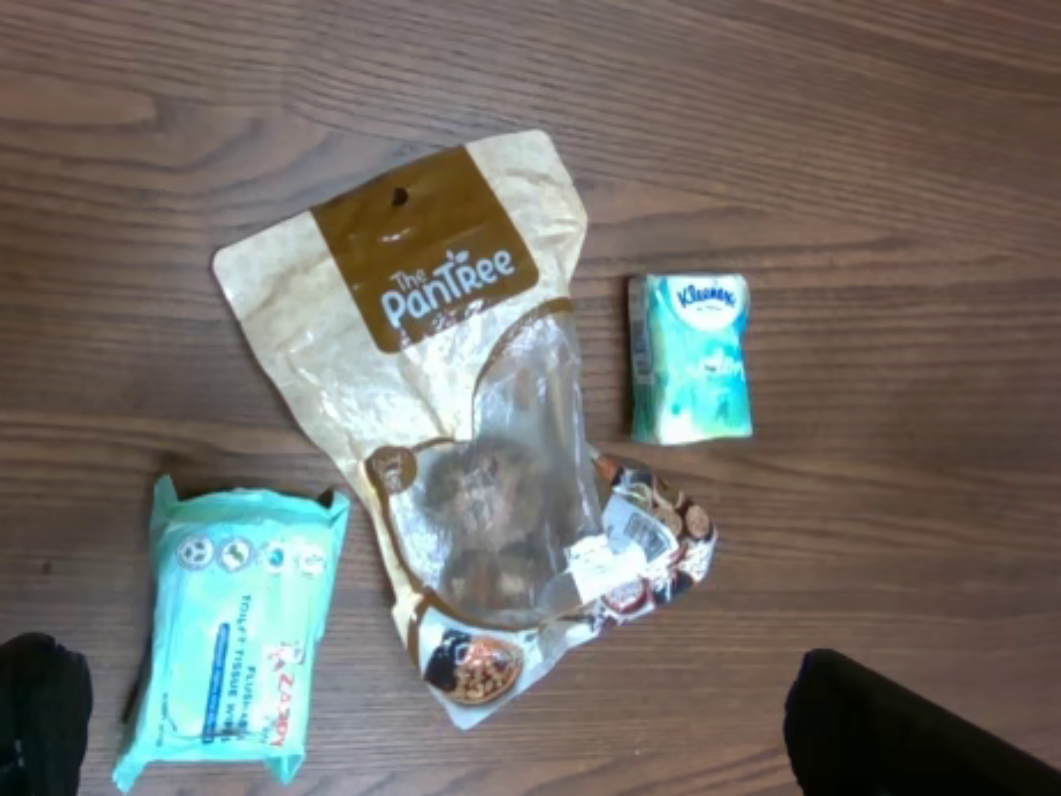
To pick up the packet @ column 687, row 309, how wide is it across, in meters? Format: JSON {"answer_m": 0.047}
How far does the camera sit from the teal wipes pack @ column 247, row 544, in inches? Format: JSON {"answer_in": 11.6}
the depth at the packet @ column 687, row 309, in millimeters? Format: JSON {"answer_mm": 323}
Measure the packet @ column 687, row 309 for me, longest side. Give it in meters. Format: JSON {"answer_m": 0.071}
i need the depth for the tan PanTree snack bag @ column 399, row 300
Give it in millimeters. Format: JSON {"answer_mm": 285}
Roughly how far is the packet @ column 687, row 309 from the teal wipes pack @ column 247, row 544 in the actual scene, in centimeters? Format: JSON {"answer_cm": 20.9}
